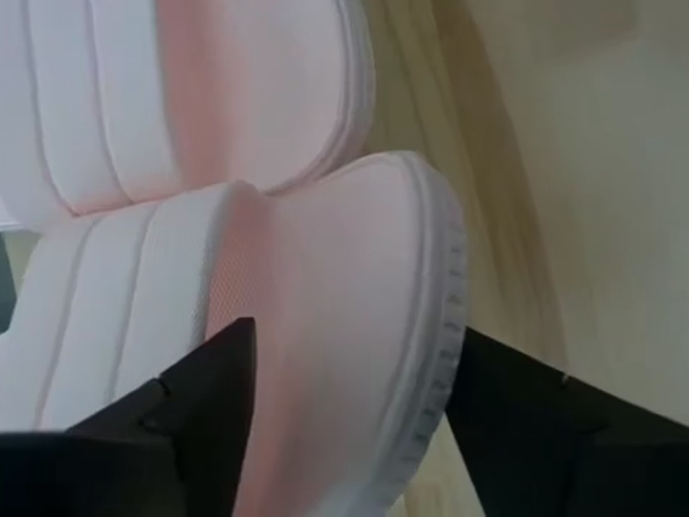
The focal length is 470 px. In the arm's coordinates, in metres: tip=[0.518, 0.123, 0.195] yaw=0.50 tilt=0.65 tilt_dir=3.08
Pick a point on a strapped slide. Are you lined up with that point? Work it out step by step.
Strapped slide: at (134, 101)
Going straight down, the gripper lands at: (347, 343)
Gap right in the image ~ -0.070 m
Gap up in the image ~ 0.069 m
Image right, in the arm's axes = (cos(yaw), sin(yaw)) = (cos(0.50), sin(0.50)) = (0.878, 0.479)
Image up, in the arm's axes = (-sin(yaw), cos(yaw)) = (-0.479, 0.878)
Move = gap right * image right + gap up * image up = -0.070 * (0.878, 0.479) + 0.069 * (-0.479, 0.878) = (-0.095, 0.027) m
Target = tip + move = (0.518, 0.123) + (-0.095, 0.027) = (0.423, 0.150) m
Length of the move = sqrt((-0.095)**2 + 0.027**2) = 0.099 m
Lined up (within 0.02 m)? 0.099 >= 0.02, so no
